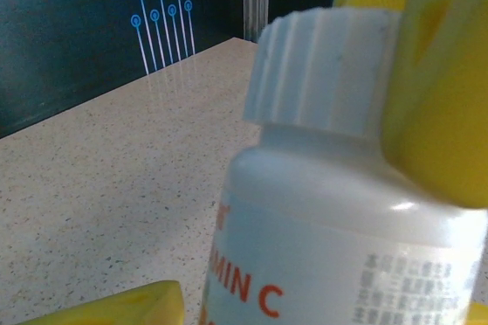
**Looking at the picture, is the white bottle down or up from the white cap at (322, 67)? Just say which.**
down

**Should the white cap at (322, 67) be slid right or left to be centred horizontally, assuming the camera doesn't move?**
left

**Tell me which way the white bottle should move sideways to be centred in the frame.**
left

